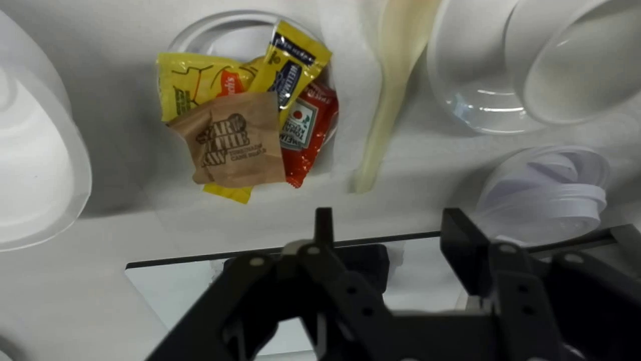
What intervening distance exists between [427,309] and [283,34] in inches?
12.93

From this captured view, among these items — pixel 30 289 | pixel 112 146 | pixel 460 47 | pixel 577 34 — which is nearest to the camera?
pixel 577 34

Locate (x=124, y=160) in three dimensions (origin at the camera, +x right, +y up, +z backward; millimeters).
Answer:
(-119, 14, -221)

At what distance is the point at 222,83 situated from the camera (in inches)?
6.86

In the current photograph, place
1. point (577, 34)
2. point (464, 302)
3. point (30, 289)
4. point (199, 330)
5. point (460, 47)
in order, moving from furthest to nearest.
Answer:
point (464, 302), point (30, 289), point (460, 47), point (577, 34), point (199, 330)

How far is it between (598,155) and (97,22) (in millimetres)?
302

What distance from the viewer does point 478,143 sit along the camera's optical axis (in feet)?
0.779

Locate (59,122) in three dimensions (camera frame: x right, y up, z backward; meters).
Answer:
(-0.101, 0.024, -0.142)

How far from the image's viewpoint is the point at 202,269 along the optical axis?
301mm

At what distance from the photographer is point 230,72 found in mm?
173

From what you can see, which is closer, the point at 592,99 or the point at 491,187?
the point at 592,99

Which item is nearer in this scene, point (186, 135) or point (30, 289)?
point (186, 135)

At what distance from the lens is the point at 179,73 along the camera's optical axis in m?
0.167

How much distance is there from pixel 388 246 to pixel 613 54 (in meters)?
0.195

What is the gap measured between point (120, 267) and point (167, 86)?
192 mm

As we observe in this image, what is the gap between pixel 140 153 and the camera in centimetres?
21.9

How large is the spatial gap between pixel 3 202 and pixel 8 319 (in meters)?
0.218

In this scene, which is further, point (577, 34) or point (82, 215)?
point (82, 215)

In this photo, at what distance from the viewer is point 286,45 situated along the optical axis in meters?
0.164

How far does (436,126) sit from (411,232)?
0.106 meters

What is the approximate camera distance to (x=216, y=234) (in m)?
0.278

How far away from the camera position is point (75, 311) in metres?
0.337

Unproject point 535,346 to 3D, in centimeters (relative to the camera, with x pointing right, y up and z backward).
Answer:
(4.3, -3.3, -7.4)
